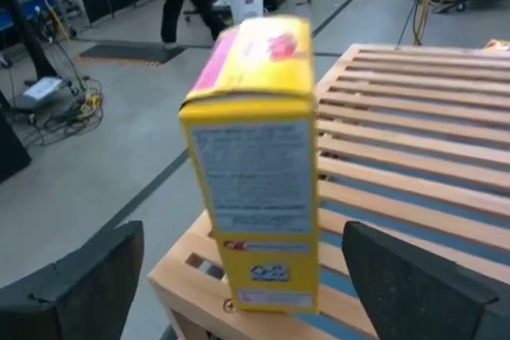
[request] hand lined up w/ the box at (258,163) to within 4 cm? (Y/N)
[reply] Y
[request] How far forward along the gripper's axis does the box sit relative to the gripper's fingertips, in centimeters?
[reply] 1.1 cm
